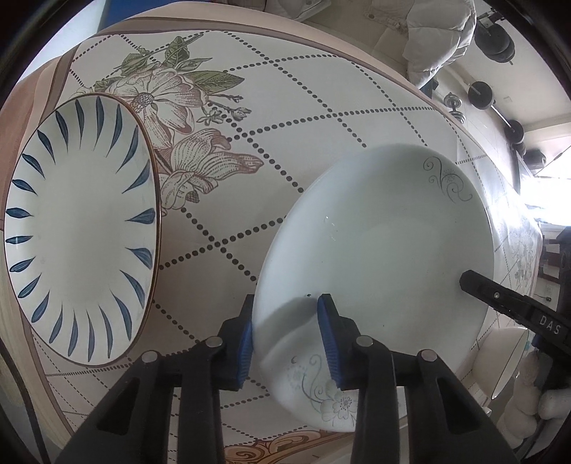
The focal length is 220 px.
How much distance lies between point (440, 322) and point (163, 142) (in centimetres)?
25.4

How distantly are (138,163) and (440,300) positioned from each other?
9.50 inches

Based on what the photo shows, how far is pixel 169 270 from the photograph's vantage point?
117 millimetres

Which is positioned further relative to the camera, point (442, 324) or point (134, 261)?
point (442, 324)

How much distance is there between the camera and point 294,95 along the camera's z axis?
12.3 cm

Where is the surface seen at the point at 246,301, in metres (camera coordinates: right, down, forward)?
(-0.021, 0.031, 0.110)

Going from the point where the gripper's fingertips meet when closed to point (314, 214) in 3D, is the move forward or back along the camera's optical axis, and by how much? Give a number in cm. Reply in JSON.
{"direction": "back", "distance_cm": 2.5}

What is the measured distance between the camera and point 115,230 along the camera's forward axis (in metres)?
0.106

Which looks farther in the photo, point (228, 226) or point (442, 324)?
point (442, 324)

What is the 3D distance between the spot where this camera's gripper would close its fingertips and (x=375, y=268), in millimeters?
62

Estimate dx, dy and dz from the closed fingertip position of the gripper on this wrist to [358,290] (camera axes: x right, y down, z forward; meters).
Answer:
(0.046, -0.004, 0.004)

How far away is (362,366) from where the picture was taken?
67 mm

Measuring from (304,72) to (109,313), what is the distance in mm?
214

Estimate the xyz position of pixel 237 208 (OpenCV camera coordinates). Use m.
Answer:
(-0.029, -0.020, 0.123)

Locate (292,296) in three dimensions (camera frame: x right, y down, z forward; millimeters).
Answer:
(3, 28, 112)

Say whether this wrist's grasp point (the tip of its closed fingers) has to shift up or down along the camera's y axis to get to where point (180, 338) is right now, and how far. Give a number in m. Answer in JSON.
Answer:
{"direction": "down", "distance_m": 0.028}

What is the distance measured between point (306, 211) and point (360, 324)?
90 mm

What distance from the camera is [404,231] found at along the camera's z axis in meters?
0.137

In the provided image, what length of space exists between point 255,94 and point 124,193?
0.105 m

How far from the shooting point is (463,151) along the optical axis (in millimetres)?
157

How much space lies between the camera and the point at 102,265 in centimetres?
10.7

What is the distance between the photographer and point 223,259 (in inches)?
4.84

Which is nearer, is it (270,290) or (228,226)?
(270,290)

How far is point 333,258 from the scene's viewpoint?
0.409 feet

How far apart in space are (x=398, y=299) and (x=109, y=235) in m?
0.205

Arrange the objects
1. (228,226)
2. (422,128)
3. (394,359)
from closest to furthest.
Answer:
(394,359)
(228,226)
(422,128)

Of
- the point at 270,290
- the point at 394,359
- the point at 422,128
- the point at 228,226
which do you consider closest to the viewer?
the point at 394,359
